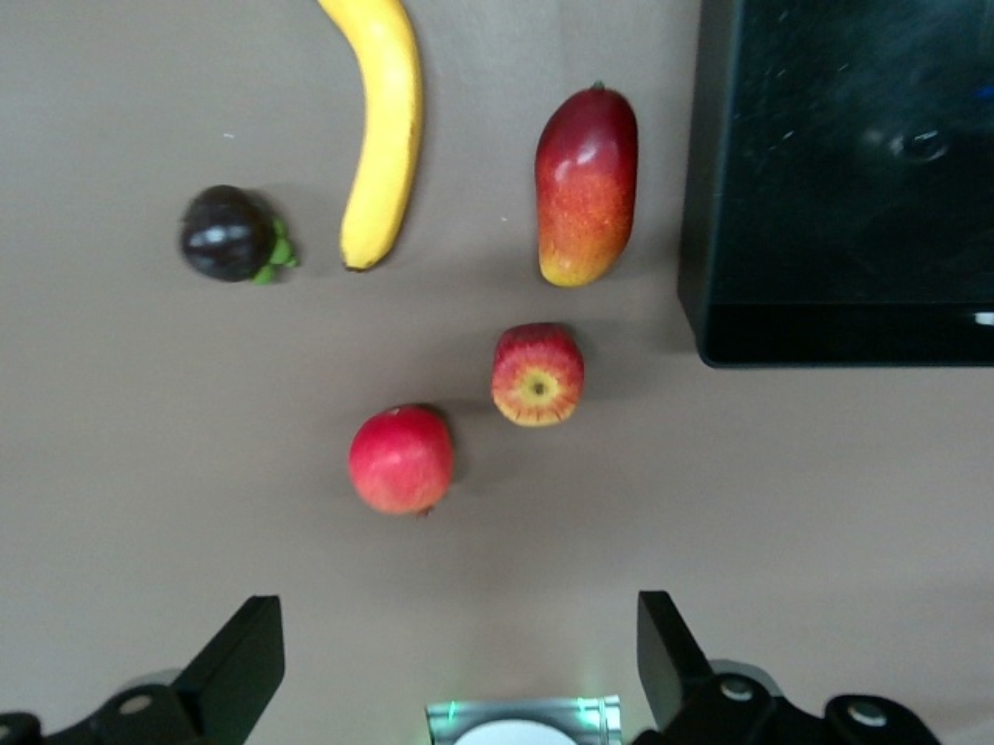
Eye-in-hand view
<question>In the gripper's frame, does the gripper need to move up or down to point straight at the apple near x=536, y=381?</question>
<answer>In the gripper's own frame, pointing straight at the apple near x=536, y=381 requires the gripper to move up.</answer>
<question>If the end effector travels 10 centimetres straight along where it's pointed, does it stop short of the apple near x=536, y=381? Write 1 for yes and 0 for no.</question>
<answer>1</answer>
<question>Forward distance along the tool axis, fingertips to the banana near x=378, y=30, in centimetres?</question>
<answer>Approx. 20.2 centimetres.</answer>
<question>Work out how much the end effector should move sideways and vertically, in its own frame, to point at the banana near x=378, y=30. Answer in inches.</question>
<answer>Go 2.4 inches to the left and 9.7 inches up.</answer>
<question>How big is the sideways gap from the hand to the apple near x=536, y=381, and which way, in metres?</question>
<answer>Best guess: 0.033 metres to the right.</answer>
